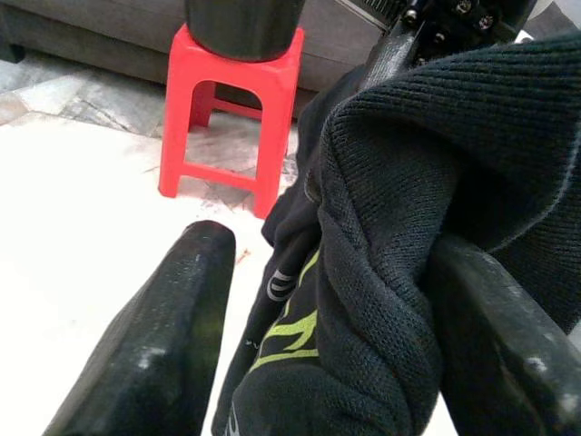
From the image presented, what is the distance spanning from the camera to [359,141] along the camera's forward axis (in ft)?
0.263

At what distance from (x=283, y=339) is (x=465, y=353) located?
0.057 m

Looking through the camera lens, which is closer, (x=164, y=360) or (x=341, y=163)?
(x=164, y=360)

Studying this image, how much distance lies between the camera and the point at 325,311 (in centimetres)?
8.0

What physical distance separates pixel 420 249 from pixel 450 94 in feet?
0.102

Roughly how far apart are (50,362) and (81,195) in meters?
0.389

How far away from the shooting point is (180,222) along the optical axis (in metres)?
0.904

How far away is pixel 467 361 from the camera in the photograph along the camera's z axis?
0.217 feet

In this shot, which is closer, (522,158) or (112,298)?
(522,158)

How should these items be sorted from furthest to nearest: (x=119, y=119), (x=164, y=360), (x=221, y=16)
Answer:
(x=119, y=119), (x=221, y=16), (x=164, y=360)

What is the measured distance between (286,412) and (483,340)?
0.043 meters

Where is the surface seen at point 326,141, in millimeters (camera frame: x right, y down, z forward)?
(8, -18, 84)

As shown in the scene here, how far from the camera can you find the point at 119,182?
0.928 m

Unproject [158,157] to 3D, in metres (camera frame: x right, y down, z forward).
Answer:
(-0.366, -0.167, 0.999)

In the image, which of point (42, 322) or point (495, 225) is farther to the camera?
point (42, 322)

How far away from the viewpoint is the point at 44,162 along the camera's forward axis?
0.912 m

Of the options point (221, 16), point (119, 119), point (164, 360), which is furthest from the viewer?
point (119, 119)

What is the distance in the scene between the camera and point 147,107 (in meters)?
1.096

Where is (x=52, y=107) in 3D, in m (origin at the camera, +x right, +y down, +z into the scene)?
(-0.666, -0.308, 1.011)

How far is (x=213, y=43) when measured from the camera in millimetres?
730

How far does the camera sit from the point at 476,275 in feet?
0.229

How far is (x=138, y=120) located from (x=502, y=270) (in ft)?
3.738

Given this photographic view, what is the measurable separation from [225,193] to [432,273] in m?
0.934
